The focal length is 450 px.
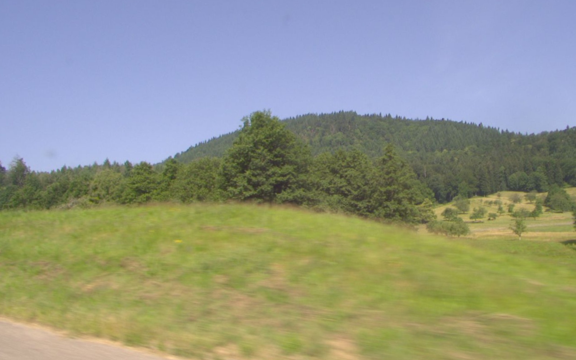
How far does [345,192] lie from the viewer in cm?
6571

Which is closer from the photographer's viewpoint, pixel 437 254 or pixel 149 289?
pixel 149 289

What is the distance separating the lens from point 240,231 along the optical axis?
8.79 metres

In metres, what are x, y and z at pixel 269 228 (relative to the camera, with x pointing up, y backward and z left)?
(-0.95, -9.12, 0.37)

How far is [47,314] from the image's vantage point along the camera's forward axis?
6433 mm

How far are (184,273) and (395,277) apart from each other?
3143 mm

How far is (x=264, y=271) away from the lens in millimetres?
6556

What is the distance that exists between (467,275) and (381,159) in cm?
5380

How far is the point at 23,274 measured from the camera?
8.60 m

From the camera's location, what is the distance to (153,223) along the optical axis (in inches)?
417

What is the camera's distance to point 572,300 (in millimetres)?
5061

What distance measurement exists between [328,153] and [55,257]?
231 feet

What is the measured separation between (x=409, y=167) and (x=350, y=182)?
11.3 metres

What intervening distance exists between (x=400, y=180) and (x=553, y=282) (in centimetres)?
5109

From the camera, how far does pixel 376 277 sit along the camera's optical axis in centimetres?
591

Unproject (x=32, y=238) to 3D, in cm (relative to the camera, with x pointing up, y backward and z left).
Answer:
(-138, -1131, 615)

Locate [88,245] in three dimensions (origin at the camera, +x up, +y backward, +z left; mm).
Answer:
(-1311, -9602, 4119)

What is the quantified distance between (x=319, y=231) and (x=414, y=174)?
50485 millimetres

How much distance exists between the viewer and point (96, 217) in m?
12.5

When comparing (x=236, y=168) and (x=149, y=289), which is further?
(x=236, y=168)

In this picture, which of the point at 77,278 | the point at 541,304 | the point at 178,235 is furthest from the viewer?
the point at 178,235

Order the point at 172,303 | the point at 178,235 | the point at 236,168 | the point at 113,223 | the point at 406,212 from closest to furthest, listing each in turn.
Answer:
the point at 172,303
the point at 178,235
the point at 113,223
the point at 236,168
the point at 406,212

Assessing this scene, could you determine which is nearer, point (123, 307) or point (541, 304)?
point (541, 304)
